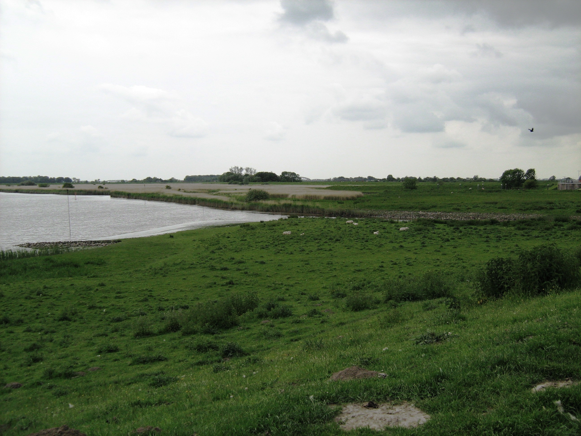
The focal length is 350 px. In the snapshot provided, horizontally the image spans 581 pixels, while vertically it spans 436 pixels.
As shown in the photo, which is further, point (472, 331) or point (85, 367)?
point (85, 367)

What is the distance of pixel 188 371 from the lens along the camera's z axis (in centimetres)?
1038

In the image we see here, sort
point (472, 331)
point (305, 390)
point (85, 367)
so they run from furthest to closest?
1. point (85, 367)
2. point (472, 331)
3. point (305, 390)

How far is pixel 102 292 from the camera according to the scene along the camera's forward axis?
67.4 feet

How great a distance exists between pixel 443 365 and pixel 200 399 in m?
5.10

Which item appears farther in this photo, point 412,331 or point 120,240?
point 120,240

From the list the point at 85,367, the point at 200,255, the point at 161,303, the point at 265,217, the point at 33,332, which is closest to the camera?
the point at 85,367

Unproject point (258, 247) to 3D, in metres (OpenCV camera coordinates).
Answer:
(-3.15, 2.93, 34.72)

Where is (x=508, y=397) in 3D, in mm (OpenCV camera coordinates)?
(3505, 2879, 5609)

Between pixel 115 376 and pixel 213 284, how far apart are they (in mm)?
12076

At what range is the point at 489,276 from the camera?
1356cm

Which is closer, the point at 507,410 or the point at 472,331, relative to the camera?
the point at 507,410

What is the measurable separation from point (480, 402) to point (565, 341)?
269 centimetres

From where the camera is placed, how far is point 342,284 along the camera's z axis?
21.5 m

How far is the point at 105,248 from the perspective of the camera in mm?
33906

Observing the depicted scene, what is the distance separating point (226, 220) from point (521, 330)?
62395 mm

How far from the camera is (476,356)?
705cm

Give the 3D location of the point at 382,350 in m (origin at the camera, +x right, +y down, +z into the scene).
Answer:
(2.35, 3.39, 8.94)

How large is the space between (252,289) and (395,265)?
11.1m

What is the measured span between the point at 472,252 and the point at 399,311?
61.7 ft

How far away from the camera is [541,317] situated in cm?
856

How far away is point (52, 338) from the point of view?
45.3 ft

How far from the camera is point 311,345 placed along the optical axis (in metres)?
10.9
